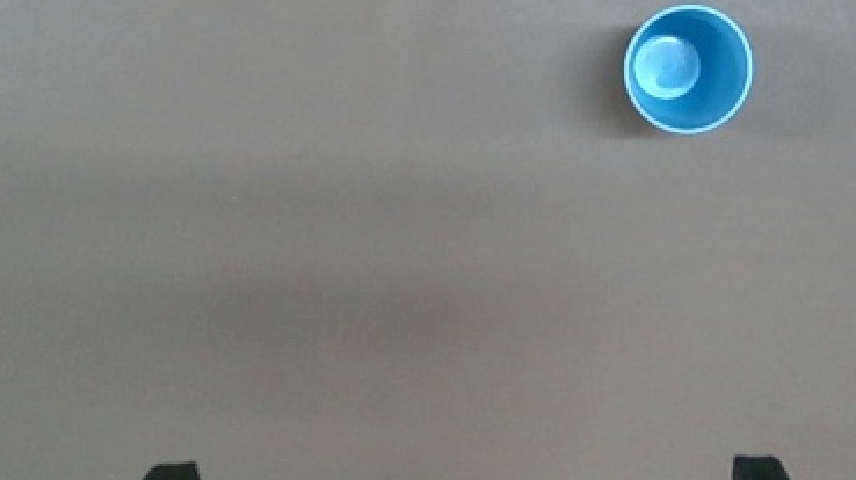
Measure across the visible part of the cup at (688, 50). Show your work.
Physical size ≈ 8.5 cm
Edges: (688, 5), (688, 133)
Size in pixels = 133 - 5 = 128 px
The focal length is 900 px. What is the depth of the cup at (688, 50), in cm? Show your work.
Distance = focal length * physical size / size in pixels = 900 * 8.5 / 128 = 59.8 cm
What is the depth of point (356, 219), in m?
0.672
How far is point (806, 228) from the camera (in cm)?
66.2
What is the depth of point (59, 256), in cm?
68.2
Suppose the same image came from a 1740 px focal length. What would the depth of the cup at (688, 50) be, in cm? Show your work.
Distance = focal length * physical size / size in pixels = 1740 * 8.5 / 128 = 115.5 cm
